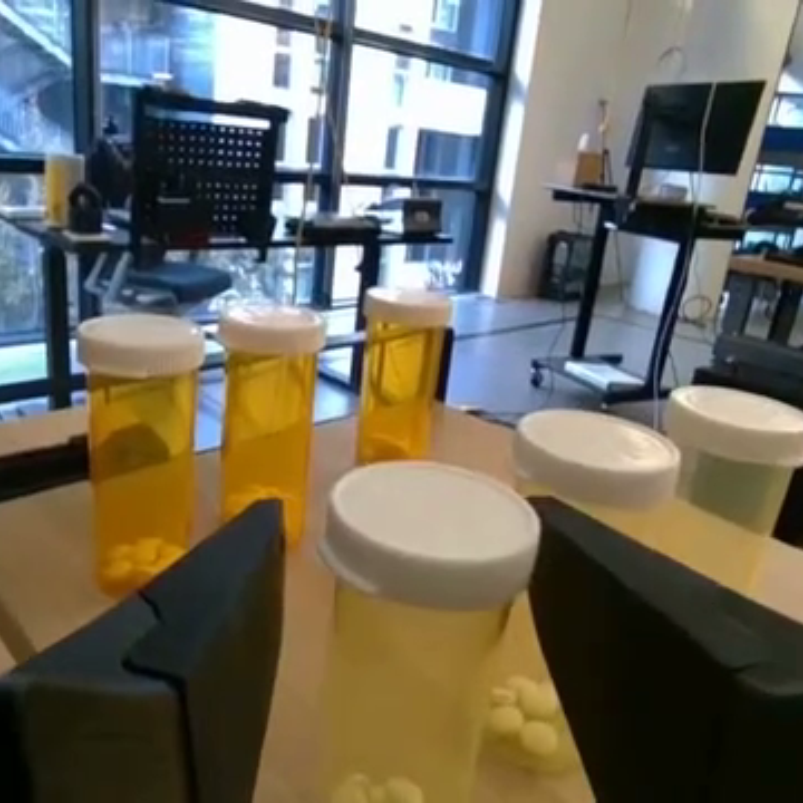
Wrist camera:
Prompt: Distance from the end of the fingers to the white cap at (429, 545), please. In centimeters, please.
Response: 2.9 cm, roughly.

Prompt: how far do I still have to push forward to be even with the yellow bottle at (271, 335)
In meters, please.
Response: Approx. 0.065 m.

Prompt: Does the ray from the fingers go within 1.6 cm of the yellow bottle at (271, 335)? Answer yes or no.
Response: no

